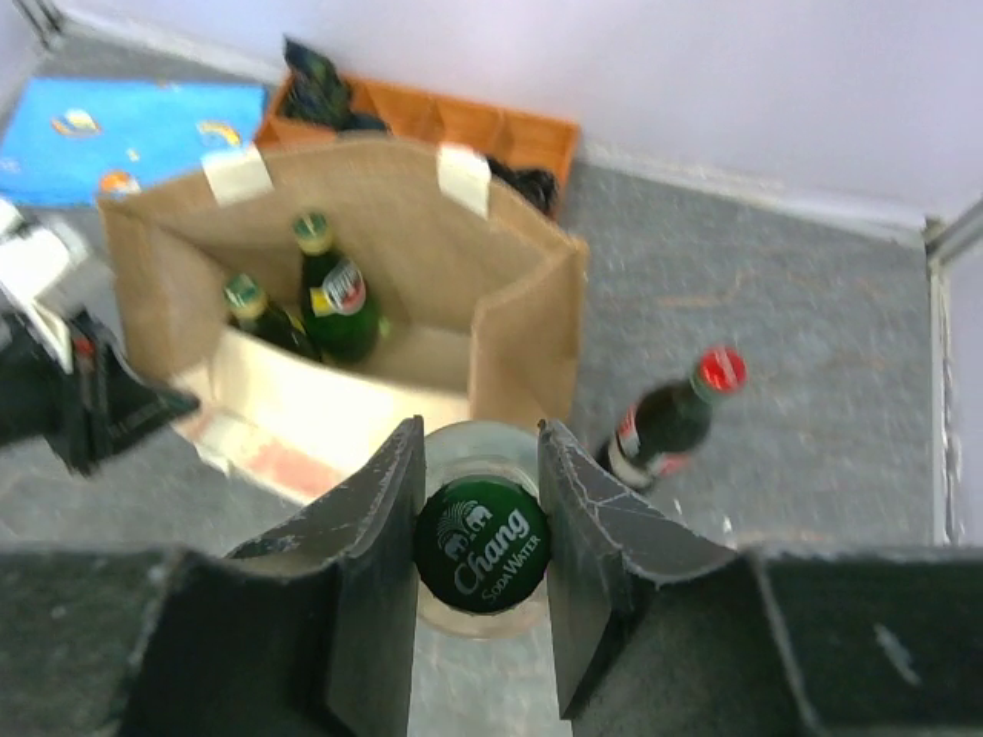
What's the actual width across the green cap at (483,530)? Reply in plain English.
Around 0.026m, I'd say.

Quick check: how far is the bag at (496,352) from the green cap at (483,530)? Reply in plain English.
My estimate is 0.259m.

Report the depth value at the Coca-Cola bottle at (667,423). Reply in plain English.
Depth: 0.401m.

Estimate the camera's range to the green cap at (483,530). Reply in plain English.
It's about 0.117m away.

